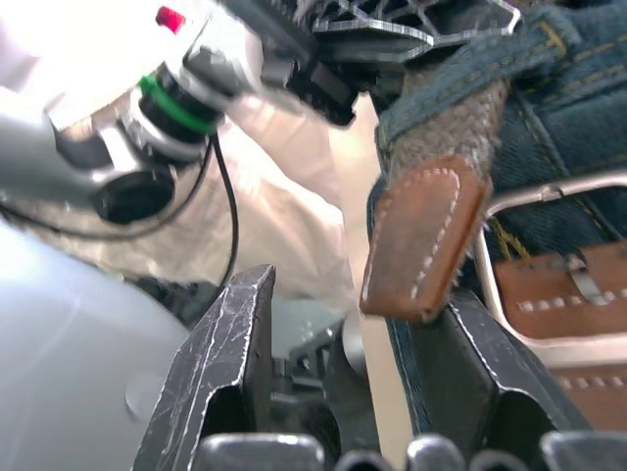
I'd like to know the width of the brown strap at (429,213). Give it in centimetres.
1.9cm
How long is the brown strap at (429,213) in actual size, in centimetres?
3.4cm
